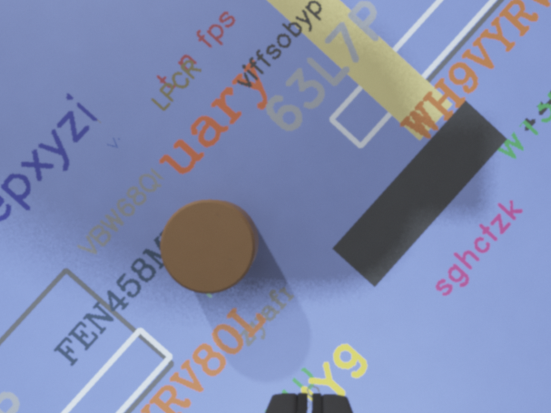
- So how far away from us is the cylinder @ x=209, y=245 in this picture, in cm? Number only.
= 19.8
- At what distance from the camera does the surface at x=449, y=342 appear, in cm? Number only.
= 22.3
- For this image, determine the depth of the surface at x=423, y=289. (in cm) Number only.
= 22.3
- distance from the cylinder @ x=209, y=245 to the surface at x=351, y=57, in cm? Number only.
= 9.6
